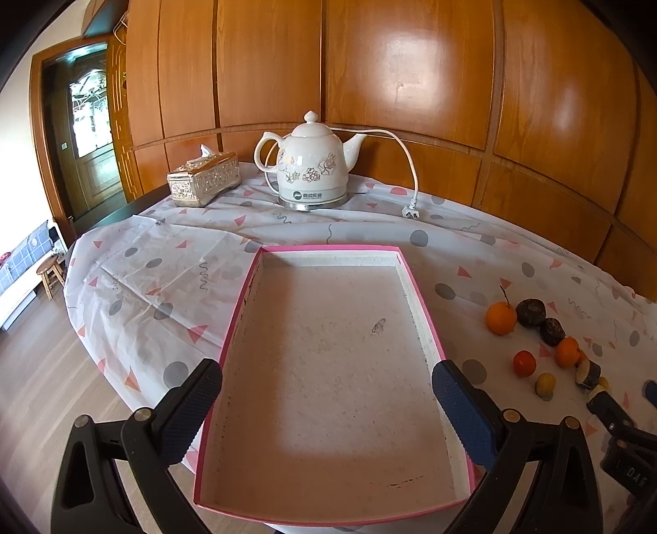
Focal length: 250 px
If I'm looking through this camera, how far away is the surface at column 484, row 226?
The depth is 0.437 m.
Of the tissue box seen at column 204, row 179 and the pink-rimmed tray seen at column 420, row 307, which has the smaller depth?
That's the pink-rimmed tray.
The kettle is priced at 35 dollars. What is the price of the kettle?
The kettle costs 35 dollars.
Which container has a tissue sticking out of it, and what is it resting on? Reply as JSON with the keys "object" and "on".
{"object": "ornate tissue box", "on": "cloth-covered table"}
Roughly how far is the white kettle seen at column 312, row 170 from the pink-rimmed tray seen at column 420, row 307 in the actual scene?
0.322 m
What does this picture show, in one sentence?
Robot gripper jaws reach over a table with a patterned cloth, which holds an empty shallow box, a white kettle, a tissue box and some small fruit- and vegetable-like items, with wooden panelling behind.
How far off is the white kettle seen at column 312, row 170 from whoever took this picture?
Maybe 0.430 m.
